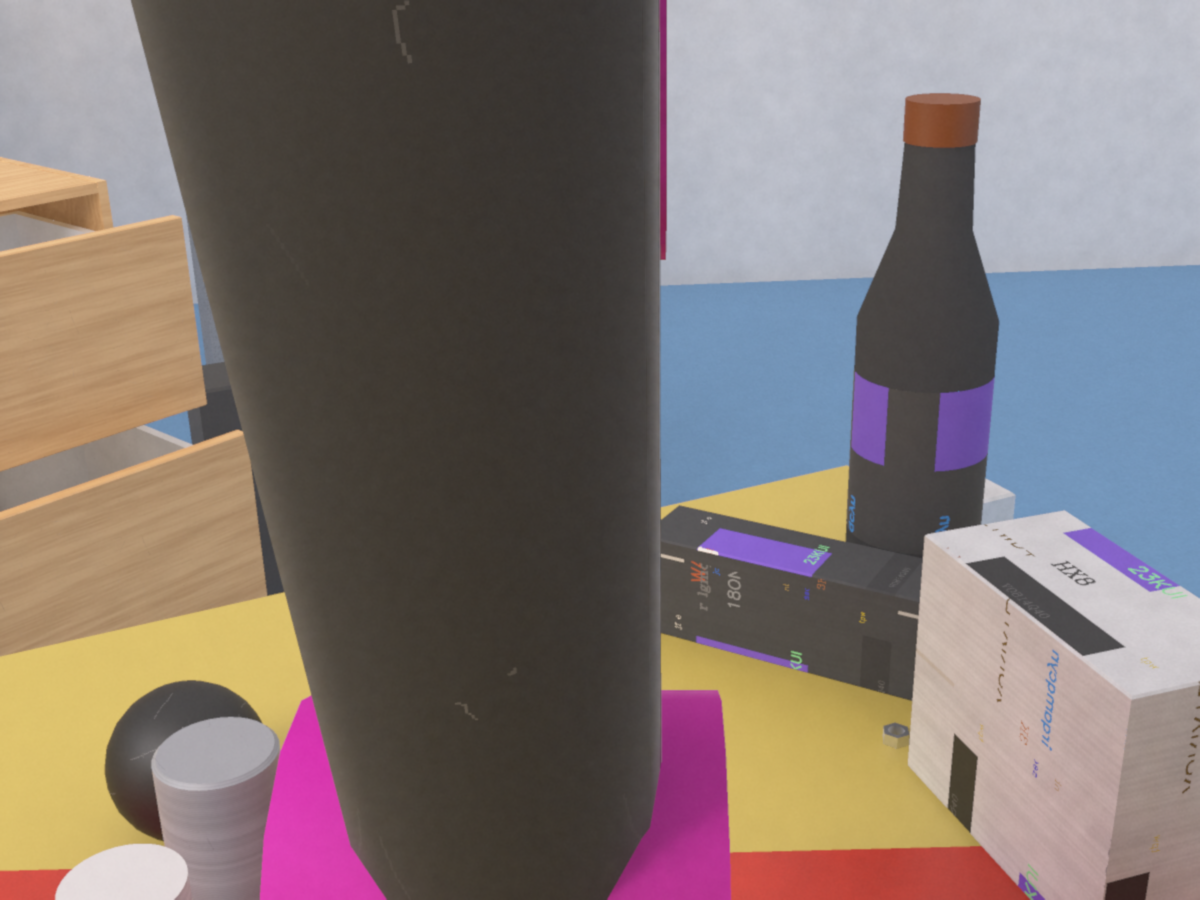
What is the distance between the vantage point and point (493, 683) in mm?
172

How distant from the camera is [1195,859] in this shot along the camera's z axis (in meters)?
0.44

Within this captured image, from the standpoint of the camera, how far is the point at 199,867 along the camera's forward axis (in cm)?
41.4

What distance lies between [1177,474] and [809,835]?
2.39 meters

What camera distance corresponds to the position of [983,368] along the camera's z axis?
0.59m

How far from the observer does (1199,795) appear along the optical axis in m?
0.43

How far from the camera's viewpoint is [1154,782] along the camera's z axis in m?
0.42

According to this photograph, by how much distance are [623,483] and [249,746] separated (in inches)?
11.42

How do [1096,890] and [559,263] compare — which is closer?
[559,263]

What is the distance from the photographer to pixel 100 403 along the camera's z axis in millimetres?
1083

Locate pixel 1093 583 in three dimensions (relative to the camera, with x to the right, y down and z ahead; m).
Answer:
(0.162, 0.044, 0.466)

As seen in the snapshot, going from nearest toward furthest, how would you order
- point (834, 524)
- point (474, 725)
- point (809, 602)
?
point (474, 725) < point (809, 602) < point (834, 524)

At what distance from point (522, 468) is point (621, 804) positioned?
2.87 inches

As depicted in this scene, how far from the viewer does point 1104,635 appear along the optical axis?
43.4 centimetres

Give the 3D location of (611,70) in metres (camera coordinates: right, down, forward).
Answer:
(0.001, -0.035, 0.130)

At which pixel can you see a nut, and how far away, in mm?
(895, 735), 552 mm

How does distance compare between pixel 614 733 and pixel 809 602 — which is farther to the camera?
pixel 809 602

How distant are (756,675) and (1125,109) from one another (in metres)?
3.66
